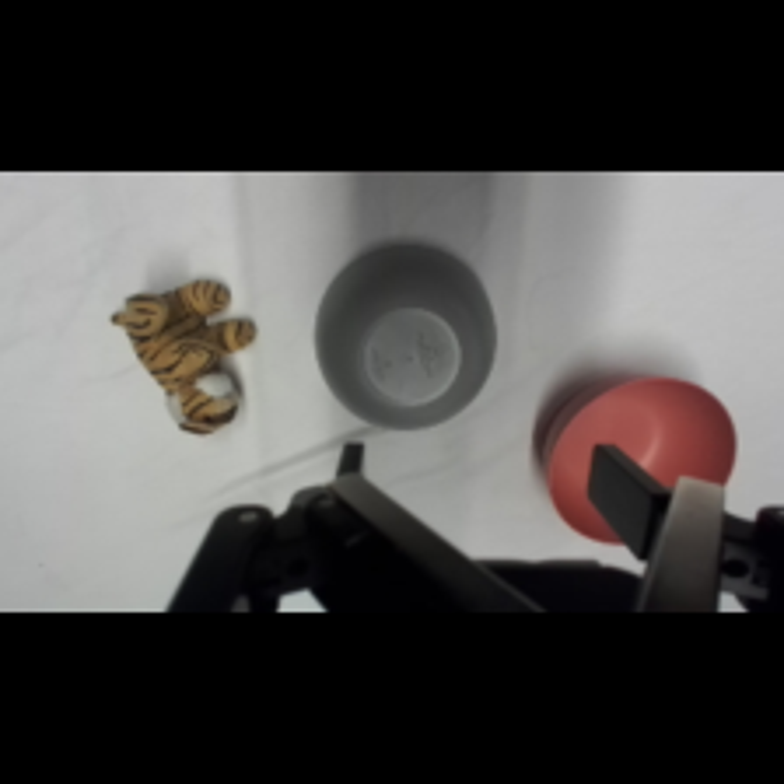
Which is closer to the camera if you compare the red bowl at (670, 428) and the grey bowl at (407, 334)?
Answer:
the grey bowl
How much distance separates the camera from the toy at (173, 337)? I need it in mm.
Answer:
approx. 356mm
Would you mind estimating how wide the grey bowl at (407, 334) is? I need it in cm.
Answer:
approx. 15.9cm
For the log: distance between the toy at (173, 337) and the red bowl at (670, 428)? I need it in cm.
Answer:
approx. 49.4cm
